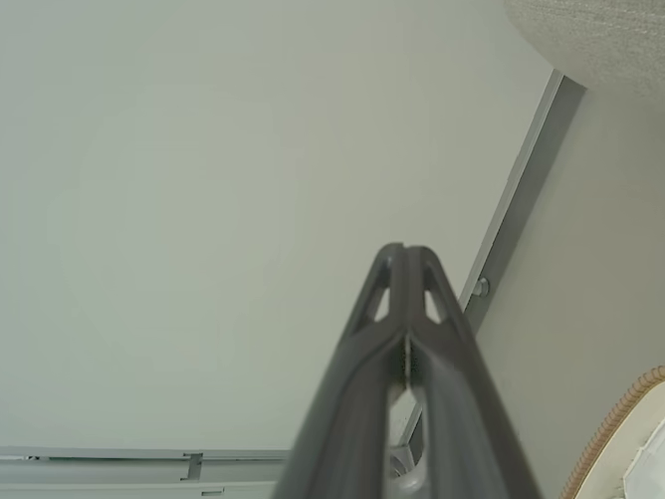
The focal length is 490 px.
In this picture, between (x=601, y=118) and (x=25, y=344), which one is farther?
(x=25, y=344)

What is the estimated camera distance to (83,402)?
0.862 metres

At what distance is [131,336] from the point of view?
0.802 m

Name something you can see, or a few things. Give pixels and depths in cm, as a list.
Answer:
- basket (648, 389): 37.2 cm

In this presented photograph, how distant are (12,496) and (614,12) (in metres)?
1.031

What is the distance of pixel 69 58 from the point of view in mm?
584

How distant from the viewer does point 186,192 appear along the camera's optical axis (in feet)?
2.255

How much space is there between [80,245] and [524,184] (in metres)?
0.695

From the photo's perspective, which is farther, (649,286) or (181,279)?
(181,279)

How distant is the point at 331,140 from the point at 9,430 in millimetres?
729

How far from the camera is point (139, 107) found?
621 millimetres

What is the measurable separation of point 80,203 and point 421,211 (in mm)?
473

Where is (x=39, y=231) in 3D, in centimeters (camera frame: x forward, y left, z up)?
(69.3, 39.0, 2.5)

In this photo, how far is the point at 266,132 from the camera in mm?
654

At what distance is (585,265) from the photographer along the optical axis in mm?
651

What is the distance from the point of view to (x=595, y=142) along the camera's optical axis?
65.5cm

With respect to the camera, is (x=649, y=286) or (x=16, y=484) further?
(x=16, y=484)

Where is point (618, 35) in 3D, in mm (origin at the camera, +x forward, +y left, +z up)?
(221, -142, 106)
